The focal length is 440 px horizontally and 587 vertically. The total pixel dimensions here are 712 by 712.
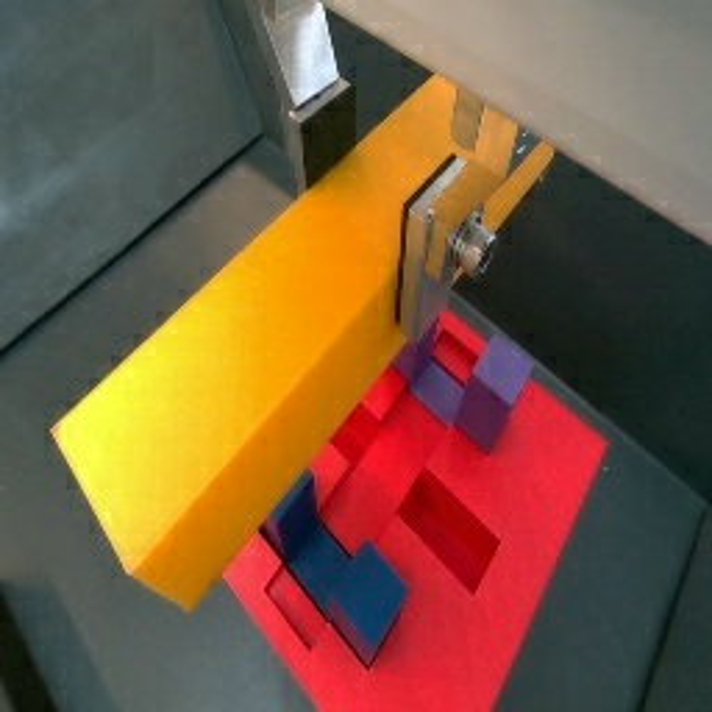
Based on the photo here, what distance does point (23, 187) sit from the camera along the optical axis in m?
0.412

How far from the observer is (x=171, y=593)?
10.3cm

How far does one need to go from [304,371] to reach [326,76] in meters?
0.067

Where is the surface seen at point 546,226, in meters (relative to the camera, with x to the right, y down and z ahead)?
(0.152, -0.074, 0.331)

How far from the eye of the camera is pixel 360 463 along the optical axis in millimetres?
318

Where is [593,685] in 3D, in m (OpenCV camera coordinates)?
(0.170, 0.172, 0.298)

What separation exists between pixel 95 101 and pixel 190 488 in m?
0.467

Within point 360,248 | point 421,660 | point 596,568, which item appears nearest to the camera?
point 360,248

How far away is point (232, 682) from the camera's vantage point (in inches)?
11.75

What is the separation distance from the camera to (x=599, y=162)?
0.058m

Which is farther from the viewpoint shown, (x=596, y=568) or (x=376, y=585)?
(x=596, y=568)

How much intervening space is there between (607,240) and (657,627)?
0.700 ft

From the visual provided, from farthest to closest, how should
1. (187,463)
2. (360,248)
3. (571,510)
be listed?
(571,510) → (360,248) → (187,463)

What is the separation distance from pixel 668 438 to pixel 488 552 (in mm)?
174

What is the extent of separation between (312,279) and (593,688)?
0.315 metres

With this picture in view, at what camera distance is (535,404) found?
32.6 centimetres

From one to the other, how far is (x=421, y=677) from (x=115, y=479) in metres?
0.219

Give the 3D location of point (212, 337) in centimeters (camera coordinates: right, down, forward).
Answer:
(-3.5, -0.3, 11.2)

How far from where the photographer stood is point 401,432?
329mm

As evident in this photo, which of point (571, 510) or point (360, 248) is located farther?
point (571, 510)

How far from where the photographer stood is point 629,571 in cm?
32.8

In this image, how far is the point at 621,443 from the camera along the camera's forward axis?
0.372 meters

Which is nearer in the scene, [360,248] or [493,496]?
[360,248]
